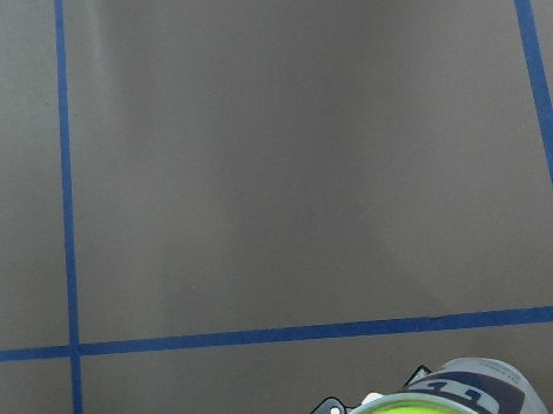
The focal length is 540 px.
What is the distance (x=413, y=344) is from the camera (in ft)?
1.26

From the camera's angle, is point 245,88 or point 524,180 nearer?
point 524,180

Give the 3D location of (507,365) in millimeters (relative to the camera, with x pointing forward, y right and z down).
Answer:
(356, 152, 104)

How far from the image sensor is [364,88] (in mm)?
410

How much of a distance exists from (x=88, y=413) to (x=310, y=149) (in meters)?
0.29

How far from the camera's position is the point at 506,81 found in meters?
0.37

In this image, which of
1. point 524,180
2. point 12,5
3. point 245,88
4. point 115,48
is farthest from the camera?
point 12,5

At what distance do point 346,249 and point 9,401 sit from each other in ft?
1.13

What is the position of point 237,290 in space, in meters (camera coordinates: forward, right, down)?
(0.435, -0.031, 0.066)

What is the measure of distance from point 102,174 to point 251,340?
20.2cm

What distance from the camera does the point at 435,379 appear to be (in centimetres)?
24.1

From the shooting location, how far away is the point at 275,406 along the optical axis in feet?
1.36

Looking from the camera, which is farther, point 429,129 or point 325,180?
point 325,180

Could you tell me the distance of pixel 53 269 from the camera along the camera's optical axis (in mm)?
501

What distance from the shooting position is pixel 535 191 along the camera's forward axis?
362mm

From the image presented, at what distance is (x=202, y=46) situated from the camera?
46.5 cm

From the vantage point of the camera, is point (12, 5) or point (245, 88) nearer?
point (245, 88)

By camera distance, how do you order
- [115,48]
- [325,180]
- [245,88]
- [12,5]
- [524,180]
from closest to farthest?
[524,180] → [325,180] → [245,88] → [115,48] → [12,5]

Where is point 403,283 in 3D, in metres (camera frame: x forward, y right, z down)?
(0.389, 0.091, 0.055)

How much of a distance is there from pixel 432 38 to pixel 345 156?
10.9 centimetres

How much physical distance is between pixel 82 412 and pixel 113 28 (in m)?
0.34

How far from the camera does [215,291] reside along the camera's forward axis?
0.44 metres

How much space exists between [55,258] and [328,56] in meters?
0.30
